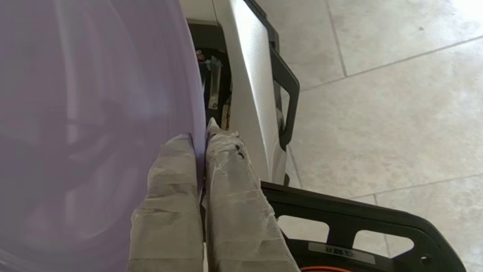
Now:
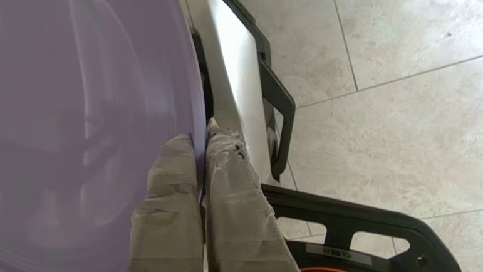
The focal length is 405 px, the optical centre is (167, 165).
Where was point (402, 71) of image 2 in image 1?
[383, 60]
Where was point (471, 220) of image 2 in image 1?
[444, 189]
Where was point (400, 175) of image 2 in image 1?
[383, 150]
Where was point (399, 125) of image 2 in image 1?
[382, 106]
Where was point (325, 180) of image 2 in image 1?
[319, 155]
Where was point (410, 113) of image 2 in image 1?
[390, 95]
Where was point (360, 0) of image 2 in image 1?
[347, 0]
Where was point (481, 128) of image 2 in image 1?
[450, 108]
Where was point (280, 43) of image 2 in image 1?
[281, 36]
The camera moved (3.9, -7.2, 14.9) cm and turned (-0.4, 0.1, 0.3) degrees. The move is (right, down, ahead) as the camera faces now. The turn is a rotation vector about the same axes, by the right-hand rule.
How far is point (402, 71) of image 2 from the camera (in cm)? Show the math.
In image 1: (383, 60)
Lens distortion: small
With the camera's turn undone = (383, 60) rotated by (0.4, -0.1, -0.3) degrees = (382, 56)
Shift in x = 382 - 402 = -20 px
Pixels from centre = 382 - 167 = 215 px
Depth = (focal length * move right - pixels from centre * move ahead) / shift = (405 * 3.9 - 215 * 14.9) / (-20) = (1579.5 - 3203.5) / (-20) = -1624 / (-20) = 81.2 cm
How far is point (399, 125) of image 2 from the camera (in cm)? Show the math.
In image 1: (382, 106)
Lens distortion: small
With the camera's turn undone = (382, 106) rotated by (0.4, -0.1, -0.3) degrees = (381, 102)
Shift in y = 102 - 125 = -23 px
Pixels from centre = 102 - 165 = -63 px
Depth = (focal length * move down - pixels from centre * move ahead) / shift = (405 * (-7.2) - (-63) * 14.9) / (-23) = (-2916 - (-938.7)) / (-23) = -1977.3 / (-23) = 86.0 cm
